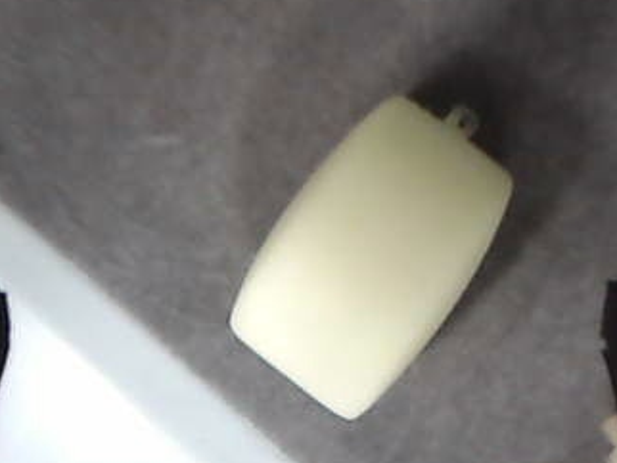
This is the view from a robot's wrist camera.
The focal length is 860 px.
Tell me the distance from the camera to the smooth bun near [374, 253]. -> 16.1 centimetres
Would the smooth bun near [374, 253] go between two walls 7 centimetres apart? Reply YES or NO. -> YES
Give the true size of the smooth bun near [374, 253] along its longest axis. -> 7.1 centimetres
